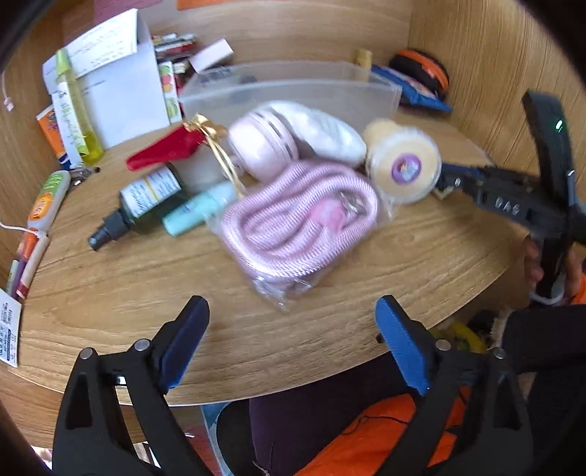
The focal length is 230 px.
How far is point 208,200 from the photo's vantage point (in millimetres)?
166

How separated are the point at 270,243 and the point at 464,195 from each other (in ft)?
0.775

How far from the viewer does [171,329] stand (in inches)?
2.98

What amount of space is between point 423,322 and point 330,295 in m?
0.067

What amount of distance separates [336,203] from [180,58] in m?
0.347

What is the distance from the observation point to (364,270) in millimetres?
148

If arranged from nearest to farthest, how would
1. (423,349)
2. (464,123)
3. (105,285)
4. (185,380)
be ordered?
(423,349)
(185,380)
(105,285)
(464,123)

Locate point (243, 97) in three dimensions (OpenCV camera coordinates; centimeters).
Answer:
(-5.1, -14.1, 19.3)

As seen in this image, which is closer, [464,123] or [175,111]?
[175,111]

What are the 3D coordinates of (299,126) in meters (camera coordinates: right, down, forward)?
(0.004, -0.082, 0.152)

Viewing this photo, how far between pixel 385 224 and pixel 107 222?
0.223 m

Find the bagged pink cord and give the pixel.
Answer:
(300,219)

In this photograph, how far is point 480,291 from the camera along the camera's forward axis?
0.440ft

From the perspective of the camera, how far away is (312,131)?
0.502 ft

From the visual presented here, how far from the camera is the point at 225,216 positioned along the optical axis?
0.134m

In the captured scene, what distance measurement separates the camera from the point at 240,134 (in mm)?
145

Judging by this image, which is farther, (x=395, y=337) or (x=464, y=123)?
(x=464, y=123)

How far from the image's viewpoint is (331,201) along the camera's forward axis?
14.5cm
